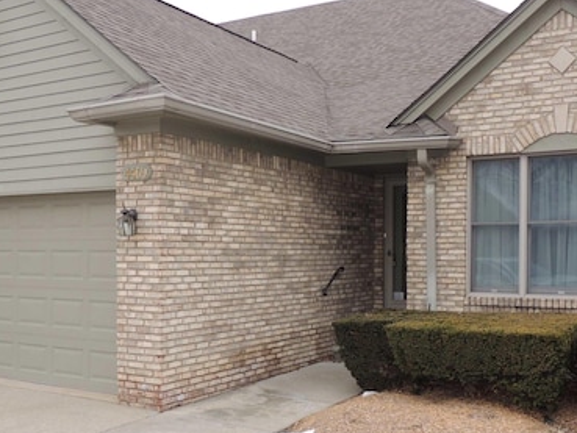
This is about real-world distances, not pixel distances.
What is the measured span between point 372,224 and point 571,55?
4.10 metres

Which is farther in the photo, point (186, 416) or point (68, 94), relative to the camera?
point (68, 94)

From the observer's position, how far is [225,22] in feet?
56.1

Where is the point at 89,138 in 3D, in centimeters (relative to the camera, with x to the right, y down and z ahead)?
(-233, -91, 823)

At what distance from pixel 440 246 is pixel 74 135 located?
4.74m

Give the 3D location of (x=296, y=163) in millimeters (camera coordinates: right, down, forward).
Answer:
(112, -727, 9577)

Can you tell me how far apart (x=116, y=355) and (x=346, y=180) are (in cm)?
453

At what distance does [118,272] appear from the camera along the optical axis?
7609 millimetres

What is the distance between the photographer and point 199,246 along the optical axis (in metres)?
7.82

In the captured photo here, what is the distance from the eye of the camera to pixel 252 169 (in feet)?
28.7

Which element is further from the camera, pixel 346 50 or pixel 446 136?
pixel 346 50

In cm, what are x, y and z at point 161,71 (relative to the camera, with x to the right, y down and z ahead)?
(-140, -160, 782)

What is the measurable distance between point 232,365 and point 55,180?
3.13 metres

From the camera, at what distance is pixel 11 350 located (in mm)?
9116

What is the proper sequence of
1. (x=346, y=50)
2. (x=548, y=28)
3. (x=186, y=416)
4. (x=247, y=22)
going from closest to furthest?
1. (x=186, y=416)
2. (x=548, y=28)
3. (x=346, y=50)
4. (x=247, y=22)

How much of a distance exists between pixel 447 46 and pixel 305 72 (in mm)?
2503

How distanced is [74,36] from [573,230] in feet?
20.9

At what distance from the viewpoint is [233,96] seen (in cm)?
869

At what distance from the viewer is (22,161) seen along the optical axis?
8.87 meters

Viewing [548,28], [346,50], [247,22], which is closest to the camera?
[548,28]

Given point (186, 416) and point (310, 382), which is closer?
point (186, 416)

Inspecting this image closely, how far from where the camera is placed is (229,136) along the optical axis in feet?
27.4

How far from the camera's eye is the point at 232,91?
348 inches
